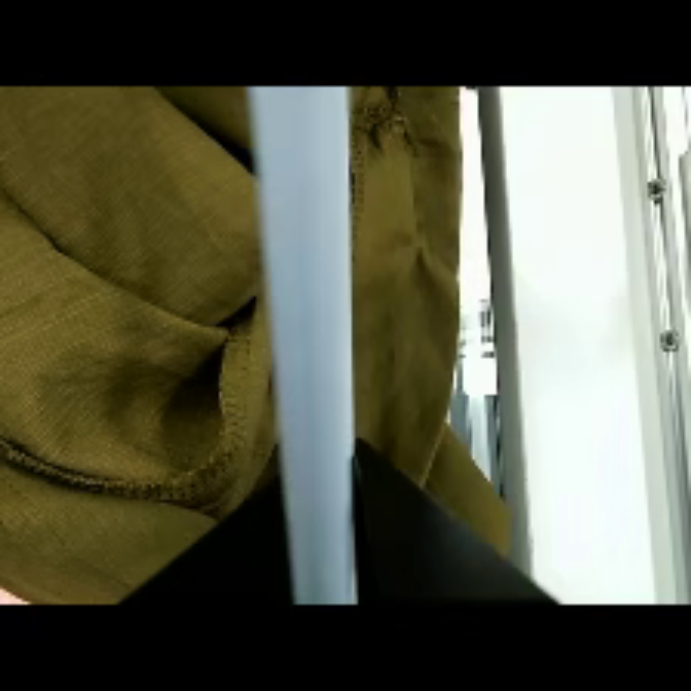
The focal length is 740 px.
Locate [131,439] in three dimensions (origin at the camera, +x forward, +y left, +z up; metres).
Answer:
(0.184, 0.047, -0.020)

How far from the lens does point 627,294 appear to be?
0.328m

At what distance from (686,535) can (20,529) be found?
283 millimetres

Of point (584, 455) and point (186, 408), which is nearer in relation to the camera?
point (186, 408)

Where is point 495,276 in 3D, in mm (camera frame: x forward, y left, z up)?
(307, -72, 34)

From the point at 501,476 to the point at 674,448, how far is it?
89 mm

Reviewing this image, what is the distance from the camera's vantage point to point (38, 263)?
0.575ft

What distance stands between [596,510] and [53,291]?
0.792 feet

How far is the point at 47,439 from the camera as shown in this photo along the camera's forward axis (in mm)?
171

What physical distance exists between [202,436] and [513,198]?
189mm

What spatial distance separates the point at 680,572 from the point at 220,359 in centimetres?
24.3

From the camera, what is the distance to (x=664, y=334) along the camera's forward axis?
33.3 cm

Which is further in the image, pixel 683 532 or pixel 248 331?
pixel 683 532

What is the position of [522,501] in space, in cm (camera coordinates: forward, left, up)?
(30.3, -8.2, -5.9)

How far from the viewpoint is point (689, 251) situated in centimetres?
33.5

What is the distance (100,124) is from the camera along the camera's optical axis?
0.175 metres

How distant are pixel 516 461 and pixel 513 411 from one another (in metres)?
0.020

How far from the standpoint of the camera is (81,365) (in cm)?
17.5

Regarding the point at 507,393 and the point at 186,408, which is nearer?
the point at 186,408

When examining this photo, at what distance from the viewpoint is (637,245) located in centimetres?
33.2

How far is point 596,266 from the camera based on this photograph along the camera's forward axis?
32.4cm
